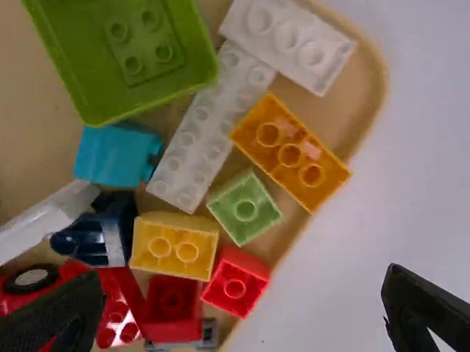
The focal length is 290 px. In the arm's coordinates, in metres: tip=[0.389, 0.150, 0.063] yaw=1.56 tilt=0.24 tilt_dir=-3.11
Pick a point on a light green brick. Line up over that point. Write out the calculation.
Light green brick: at (244, 208)
Where the gripper would land: (243, 213)
Gap right in the image ≈ 0.000 m
Gap up in the image ≈ 0.002 m
Image right, in the arm's axes = (cos(yaw), sin(yaw)) = (cos(1.56), sin(1.56)) = (0.011, 1.000)
Image up, in the arm's axes = (-sin(yaw), cos(yaw)) = (-1.000, 0.011)
Move = gap right × image right + gap up × image up = 0.000 × (0.011, 1.000) + 0.002 × (-1.000, 0.011) = (-0.002, 0.000) m
Goal = tip + move = (0.389, 0.150) + (-0.002, 0.000) = (0.387, 0.150) m
Distance to move = √((-0.002)² + 0.000²) = 0.002 m
Lined up before moving (within 0.02 m)? 0.002 < 0.02, so yes
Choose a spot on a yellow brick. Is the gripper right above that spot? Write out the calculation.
Yellow brick: at (175, 246)
Where the gripper would land: (243, 213)
Gap right in the image ≈ -0.041 m
Gap up in the image ≈ -0.020 m
Image right, in the arm's axes = (cos(yaw), sin(yaw)) = (cos(1.56), sin(1.56)) = (0.011, 1.000)
Image up, in the arm's axes = (-sin(yaw), cos(yaw)) = (-1.000, 0.011)
Move = gap right × image right + gap up × image up = -0.041 × (0.011, 1.000) + (-0.020) × (-1.000, 0.011) = (0.020, -0.041) m
Goal = tip + move = (0.389, 0.150) + (0.020, -0.041) = (0.409, 0.109) m
Distance to move = √(0.020² + (-0.041)²) = 0.046 m
Lined up (within 0.02 m)? 0.046 ≥ 0.02, so no
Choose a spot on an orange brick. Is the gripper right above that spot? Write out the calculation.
Orange brick: at (291, 154)
Where the gripper would land: (243, 213)
Gap right in the image ≈ 0.026 m
Gap up in the image ≈ 0.033 m
Image right, in the arm's axes = (cos(yaw), sin(yaw)) = (cos(1.56), sin(1.56)) = (0.011, 1.000)
Image up, in the arm's axes = (-sin(yaw), cos(yaw)) = (-1.000, 0.011)
Move = gap right × image right + gap up × image up = 0.026 × (0.011, 1.000) + 0.033 × (-1.000, 0.011) = (-0.033, 0.026) m
Goal = tip + move = (0.389, 0.150) + (-0.033, 0.026) = (0.356, 0.176) m
Distance to move = √((-0.033)² + 0.026²) = 0.042 m
Lined up (within 0.02 m)? 0.042 ≥ 0.02, so no
